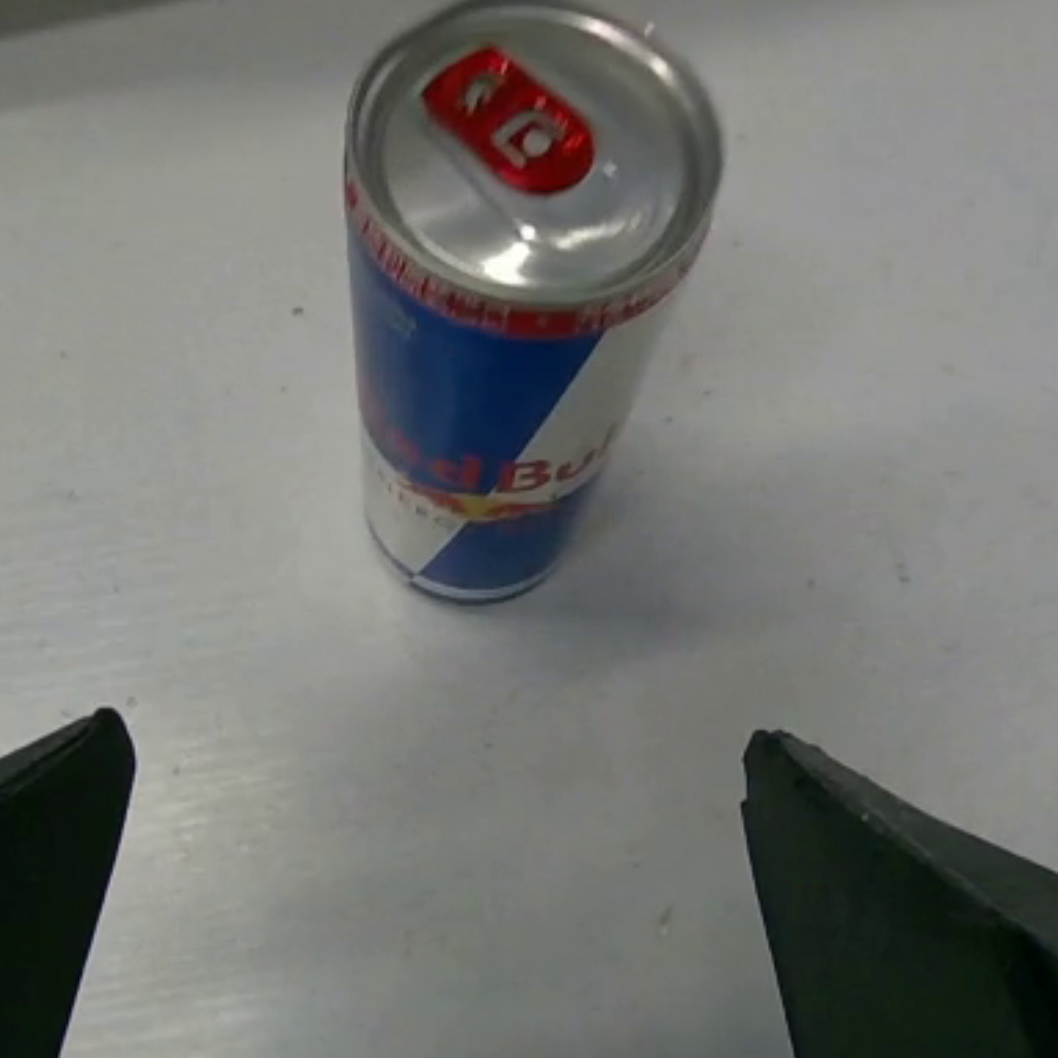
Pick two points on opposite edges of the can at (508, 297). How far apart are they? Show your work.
True span ~ 4.7 cm
Endpoints: (354, 297), (670, 297)
Span in pixels = 670 - 354 = 316 px
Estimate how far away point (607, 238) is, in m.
0.142
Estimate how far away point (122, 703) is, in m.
0.253
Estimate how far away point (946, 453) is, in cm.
28.7
